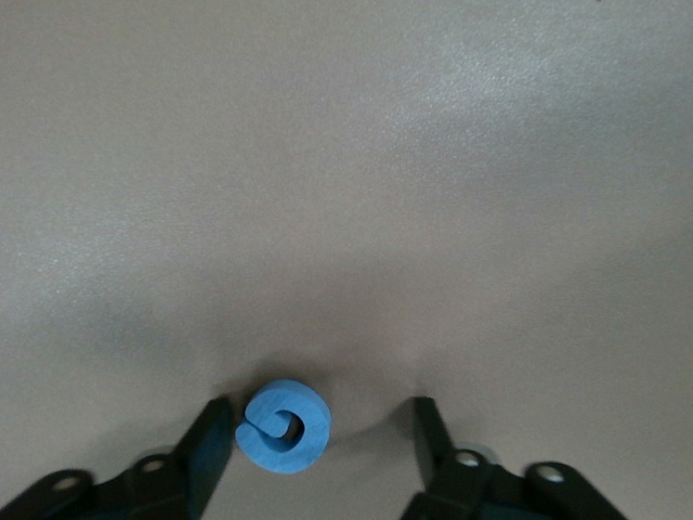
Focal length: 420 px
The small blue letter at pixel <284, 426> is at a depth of 6in.
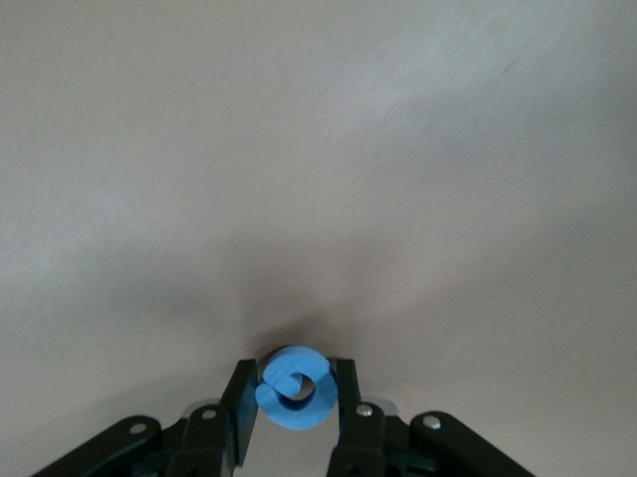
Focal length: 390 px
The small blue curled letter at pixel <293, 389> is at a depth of 6in.
